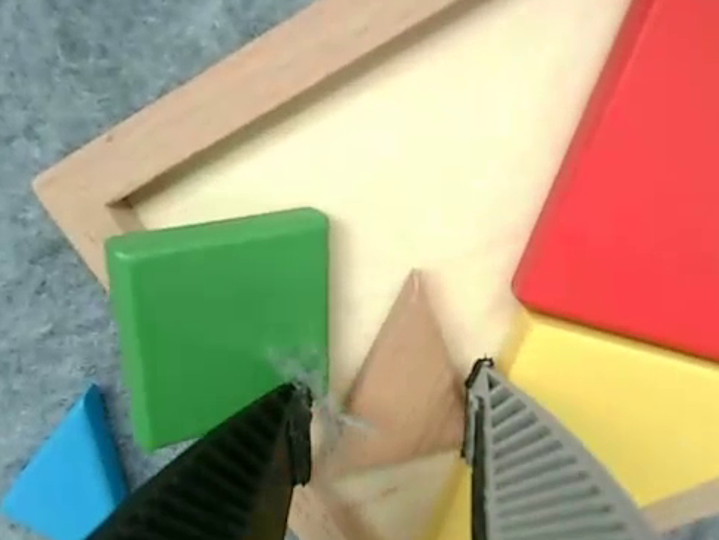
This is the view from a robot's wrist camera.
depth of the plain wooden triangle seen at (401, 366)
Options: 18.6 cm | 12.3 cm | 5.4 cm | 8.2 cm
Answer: 12.3 cm
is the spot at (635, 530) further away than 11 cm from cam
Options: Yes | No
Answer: No
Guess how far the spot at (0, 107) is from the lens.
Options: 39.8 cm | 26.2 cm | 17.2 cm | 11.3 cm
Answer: 11.3 cm
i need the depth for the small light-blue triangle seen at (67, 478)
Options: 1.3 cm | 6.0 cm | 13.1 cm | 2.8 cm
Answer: 13.1 cm
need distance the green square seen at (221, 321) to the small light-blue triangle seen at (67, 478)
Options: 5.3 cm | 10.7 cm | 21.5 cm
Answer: 5.3 cm
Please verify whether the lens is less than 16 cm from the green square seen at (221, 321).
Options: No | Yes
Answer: Yes
